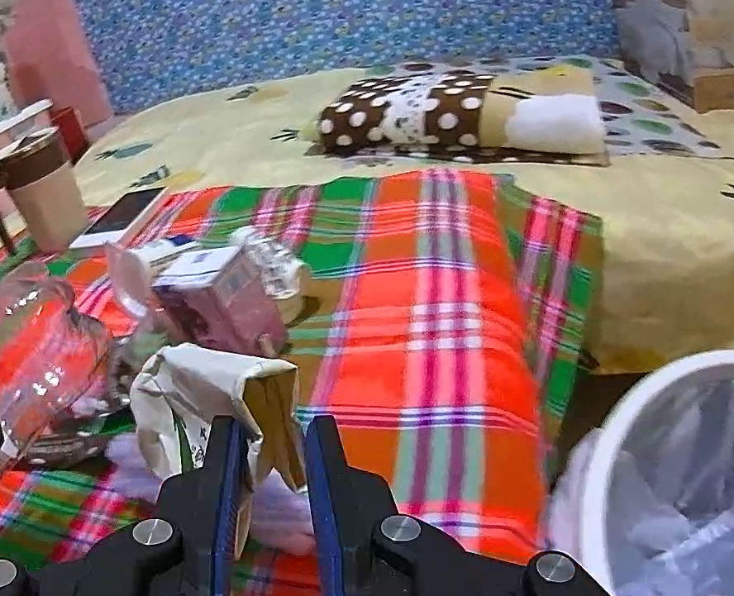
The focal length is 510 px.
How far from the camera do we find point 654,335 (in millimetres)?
574

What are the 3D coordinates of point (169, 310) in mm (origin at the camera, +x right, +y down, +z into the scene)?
(-116, 7, 284)

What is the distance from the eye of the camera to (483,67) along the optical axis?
123.8cm

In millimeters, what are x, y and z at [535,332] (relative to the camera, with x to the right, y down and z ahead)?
(159, 31, 461)

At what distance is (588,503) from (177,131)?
1222 mm

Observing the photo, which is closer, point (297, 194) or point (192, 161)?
point (297, 194)

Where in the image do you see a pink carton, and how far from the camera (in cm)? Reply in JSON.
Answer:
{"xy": [221, 297], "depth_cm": 26.3}

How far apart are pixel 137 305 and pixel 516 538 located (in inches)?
12.18

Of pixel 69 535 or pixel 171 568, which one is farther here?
pixel 69 535

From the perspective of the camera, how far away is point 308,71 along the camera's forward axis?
1.390m

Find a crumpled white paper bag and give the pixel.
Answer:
(212, 404)

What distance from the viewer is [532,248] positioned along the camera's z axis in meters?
0.513

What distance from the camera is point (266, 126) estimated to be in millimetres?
1080

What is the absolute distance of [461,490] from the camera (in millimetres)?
219

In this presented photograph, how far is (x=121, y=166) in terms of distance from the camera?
1.009 m

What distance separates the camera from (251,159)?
0.902m

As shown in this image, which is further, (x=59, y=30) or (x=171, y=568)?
(x=59, y=30)

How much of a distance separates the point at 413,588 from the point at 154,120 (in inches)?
57.69

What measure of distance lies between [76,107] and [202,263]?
5.236ft
